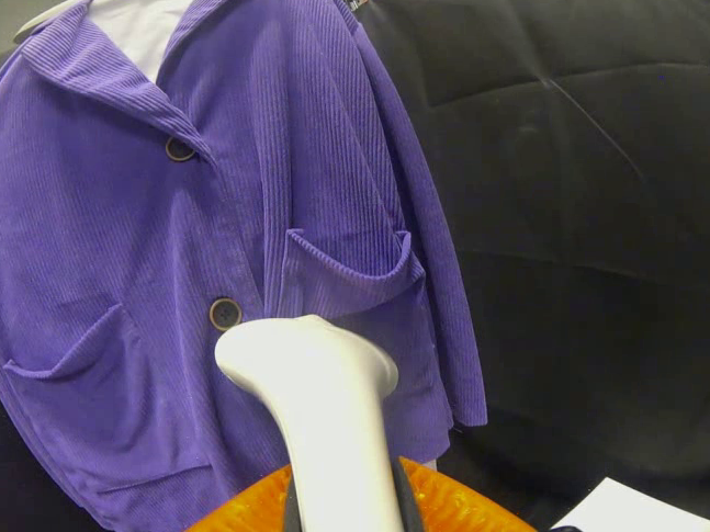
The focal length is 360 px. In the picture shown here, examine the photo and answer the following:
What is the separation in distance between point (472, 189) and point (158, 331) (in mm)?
611

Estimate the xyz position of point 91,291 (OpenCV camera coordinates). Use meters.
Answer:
(-0.143, 0.011, 0.157)

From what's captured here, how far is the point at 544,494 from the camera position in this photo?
527mm

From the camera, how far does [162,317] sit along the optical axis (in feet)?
0.541

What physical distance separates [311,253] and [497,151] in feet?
1.789

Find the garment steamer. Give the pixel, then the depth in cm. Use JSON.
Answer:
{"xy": [330, 449], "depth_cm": 10.9}

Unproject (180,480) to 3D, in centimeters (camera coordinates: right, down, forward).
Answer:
(-10.1, 13.7, 15.1)

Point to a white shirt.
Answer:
[146,21]

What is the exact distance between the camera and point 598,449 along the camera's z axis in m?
0.437

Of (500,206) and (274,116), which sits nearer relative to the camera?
(274,116)

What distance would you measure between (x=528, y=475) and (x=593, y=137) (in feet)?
2.434

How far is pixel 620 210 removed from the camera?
0.389 metres

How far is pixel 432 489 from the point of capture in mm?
97

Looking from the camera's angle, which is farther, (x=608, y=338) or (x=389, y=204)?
(x=608, y=338)

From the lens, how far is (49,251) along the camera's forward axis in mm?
150

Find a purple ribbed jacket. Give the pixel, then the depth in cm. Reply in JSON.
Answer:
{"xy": [166, 262], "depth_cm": 16.5}

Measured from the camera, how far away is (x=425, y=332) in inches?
6.80

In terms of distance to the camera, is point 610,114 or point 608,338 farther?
point 608,338

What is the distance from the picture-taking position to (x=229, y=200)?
6.38 inches

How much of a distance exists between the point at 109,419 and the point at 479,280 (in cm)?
64.2
